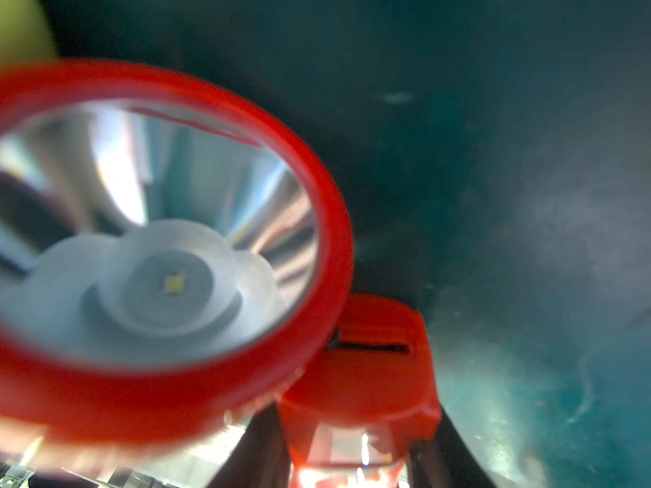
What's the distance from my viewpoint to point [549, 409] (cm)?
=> It's 9 cm away.
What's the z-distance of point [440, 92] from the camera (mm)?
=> I'd estimate 44 mm.
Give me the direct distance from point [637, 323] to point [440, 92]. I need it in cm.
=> Around 7 cm, point to point.
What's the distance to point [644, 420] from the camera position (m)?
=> 0.08 m.
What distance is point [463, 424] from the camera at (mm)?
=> Approximately 69 mm.
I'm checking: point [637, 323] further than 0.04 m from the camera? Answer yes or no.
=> Yes.
